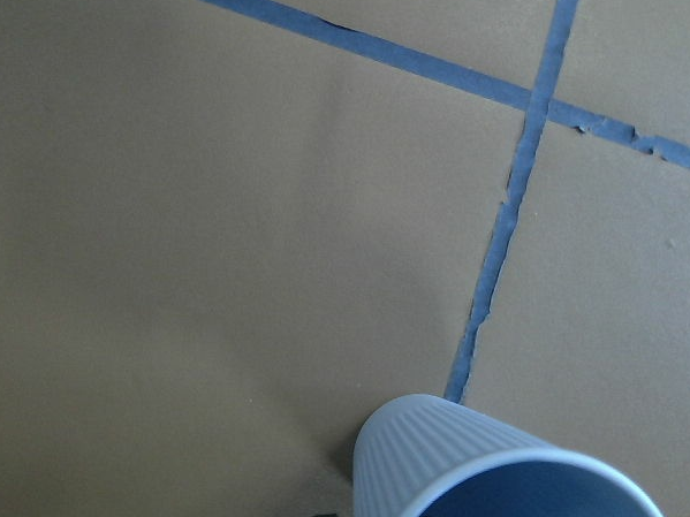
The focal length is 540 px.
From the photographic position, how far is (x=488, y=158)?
9.36 inches

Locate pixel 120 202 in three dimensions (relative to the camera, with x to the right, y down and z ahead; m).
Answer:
(-0.091, -0.023, 0.217)

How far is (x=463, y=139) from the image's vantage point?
236 millimetres

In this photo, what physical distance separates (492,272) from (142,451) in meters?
0.167

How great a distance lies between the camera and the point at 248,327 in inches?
8.80

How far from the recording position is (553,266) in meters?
0.242

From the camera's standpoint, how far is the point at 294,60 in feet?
0.742

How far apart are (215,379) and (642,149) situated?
21.7 cm

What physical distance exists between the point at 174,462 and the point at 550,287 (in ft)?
0.586

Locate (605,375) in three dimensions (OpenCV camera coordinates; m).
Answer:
(0.119, 0.054, 0.245)

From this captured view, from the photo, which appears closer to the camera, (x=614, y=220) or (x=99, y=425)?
(x=99, y=425)

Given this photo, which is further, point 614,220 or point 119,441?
point 614,220

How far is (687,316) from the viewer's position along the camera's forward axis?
0.251 meters

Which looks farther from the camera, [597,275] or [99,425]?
[597,275]

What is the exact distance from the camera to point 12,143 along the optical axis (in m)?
0.211

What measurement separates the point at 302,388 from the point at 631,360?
151mm

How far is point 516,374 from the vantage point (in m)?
0.240

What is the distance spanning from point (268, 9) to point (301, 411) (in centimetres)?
17.0

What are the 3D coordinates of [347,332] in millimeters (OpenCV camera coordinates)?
(1, 32, 229)

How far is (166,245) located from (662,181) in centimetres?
22.4

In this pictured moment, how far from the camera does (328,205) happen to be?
0.228 metres
